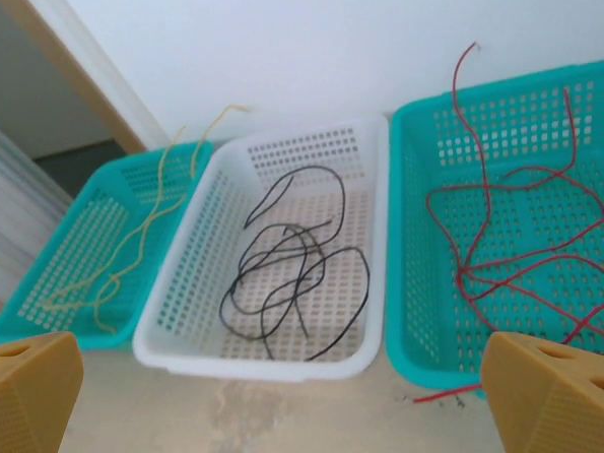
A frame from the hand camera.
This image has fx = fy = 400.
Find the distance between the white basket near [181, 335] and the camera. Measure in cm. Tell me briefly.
It's 46.7 cm away.

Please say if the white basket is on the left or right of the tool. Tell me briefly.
I'm going with left.

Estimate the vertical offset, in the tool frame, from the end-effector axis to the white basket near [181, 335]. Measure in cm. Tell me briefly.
Move the gripper 27.2 cm down.

